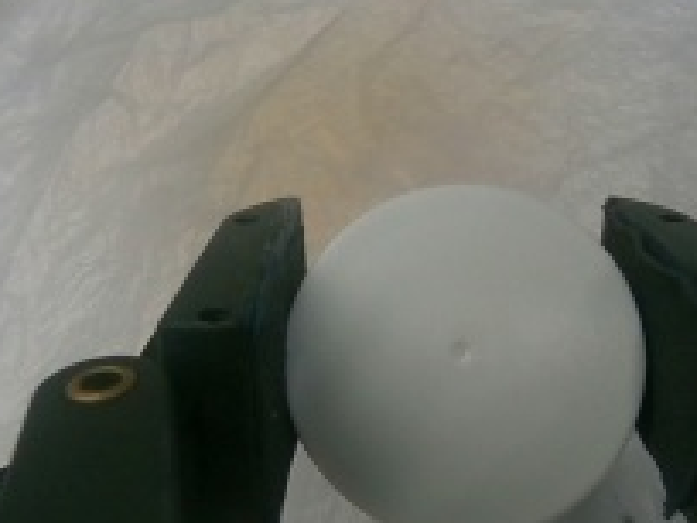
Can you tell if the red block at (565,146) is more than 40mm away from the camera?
not in the image
Where along the depth axis is the spot at (452,514), counting from the camera?
73mm
What's the spatial distance between the spot at (640,309) and the spot at (203,172)?
142mm
How much distance lies between the spot at (671,309) and the white ball at (466,360), point to point?
21mm
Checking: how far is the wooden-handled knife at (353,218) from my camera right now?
can't see any wooden-handled knife
